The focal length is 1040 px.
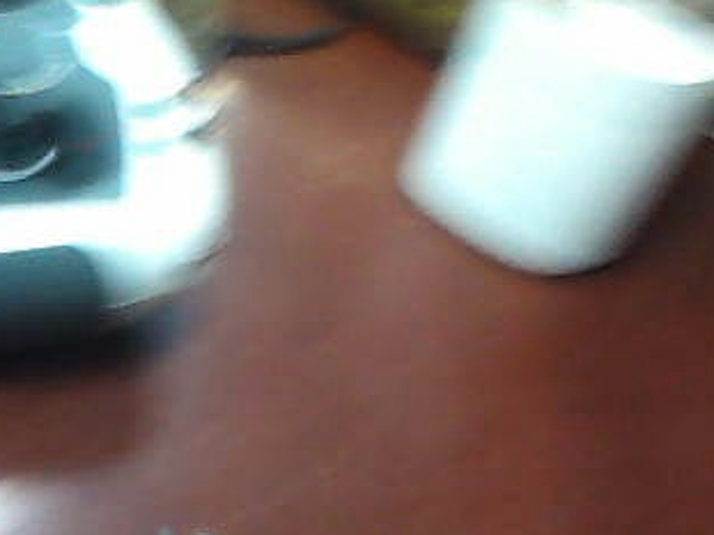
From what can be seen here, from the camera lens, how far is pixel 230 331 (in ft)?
1.089

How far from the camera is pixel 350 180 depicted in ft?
1.407

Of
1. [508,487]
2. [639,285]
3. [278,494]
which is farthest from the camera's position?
[639,285]

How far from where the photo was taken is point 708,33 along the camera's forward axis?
0.453m

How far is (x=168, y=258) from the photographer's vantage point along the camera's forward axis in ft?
0.902

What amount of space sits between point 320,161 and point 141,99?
0.134 meters

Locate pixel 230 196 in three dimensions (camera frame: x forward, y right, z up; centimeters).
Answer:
(38.9, -4.7, 2.7)

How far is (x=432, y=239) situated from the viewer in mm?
417

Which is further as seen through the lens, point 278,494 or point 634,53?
point 634,53

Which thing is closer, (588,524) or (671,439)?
(588,524)

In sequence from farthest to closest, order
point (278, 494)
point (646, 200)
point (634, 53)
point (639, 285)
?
point (639, 285)
point (646, 200)
point (634, 53)
point (278, 494)

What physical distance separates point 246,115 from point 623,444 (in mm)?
197

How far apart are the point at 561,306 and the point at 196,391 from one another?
0.550 feet

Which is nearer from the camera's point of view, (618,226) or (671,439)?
(671,439)

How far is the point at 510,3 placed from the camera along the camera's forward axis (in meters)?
0.384

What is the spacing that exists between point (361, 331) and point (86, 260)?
0.121 m

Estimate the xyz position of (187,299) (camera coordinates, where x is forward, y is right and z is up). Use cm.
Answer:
(33.5, -5.5, -1.0)

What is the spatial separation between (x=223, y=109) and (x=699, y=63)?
188mm

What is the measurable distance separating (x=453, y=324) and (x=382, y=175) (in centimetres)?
8.7

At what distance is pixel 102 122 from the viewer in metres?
0.291

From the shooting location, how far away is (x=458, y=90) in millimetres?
416

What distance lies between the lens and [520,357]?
0.382 metres

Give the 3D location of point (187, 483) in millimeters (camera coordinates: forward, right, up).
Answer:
(282, -45, -57)
